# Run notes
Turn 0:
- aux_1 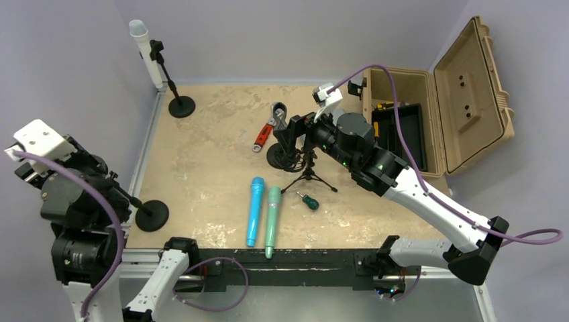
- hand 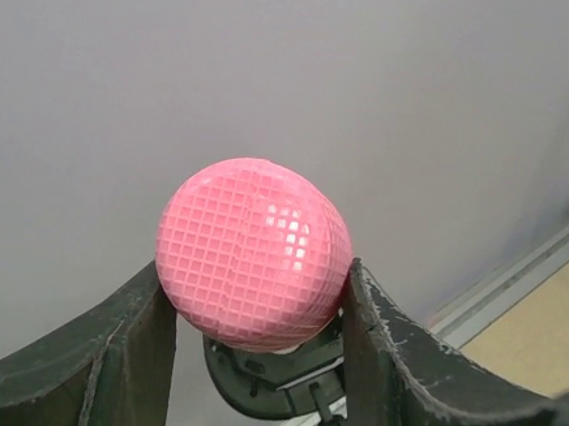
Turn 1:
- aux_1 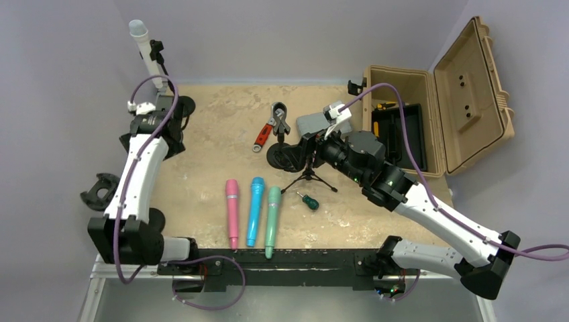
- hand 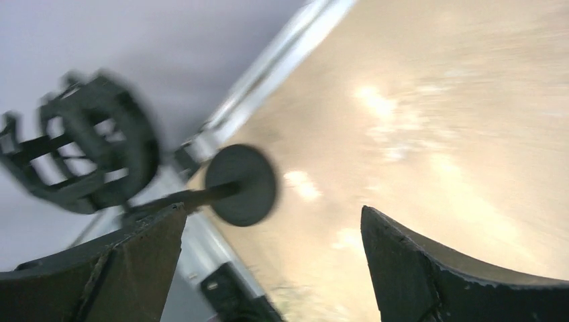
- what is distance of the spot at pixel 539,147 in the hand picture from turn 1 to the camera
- Approximately 0.272 metres.
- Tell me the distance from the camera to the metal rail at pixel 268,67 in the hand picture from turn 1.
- 0.372 metres or so.
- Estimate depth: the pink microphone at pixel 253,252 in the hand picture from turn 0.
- Estimated at 0.122 metres.
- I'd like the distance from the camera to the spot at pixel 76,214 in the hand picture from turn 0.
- 0.304 metres.
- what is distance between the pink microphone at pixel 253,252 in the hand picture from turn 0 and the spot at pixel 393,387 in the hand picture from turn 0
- approx 0.052 metres
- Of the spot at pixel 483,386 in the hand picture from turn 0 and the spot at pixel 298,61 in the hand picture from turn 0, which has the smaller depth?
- The closer one is the spot at pixel 483,386 in the hand picture from turn 0.
